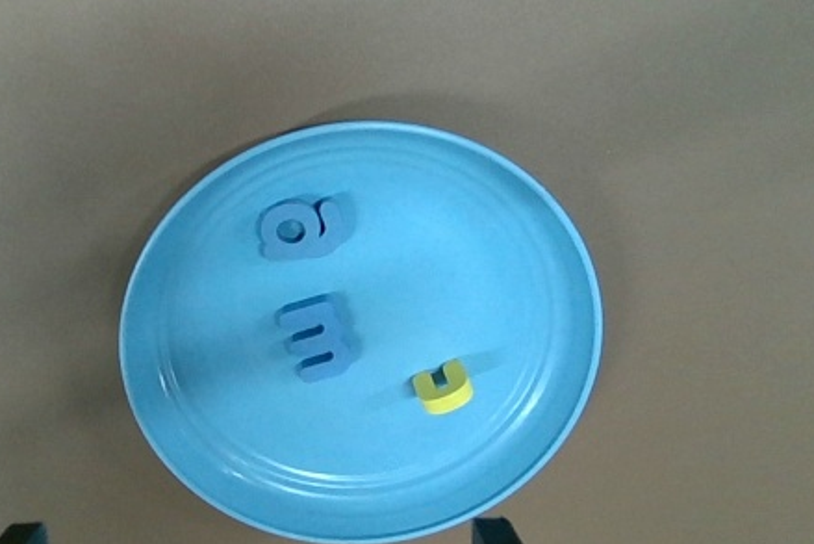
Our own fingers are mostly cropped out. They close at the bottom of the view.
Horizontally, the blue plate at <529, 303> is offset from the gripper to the right.
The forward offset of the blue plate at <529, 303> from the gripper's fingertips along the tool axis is 14.8 cm.
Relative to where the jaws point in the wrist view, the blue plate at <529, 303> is 2.8 cm up.
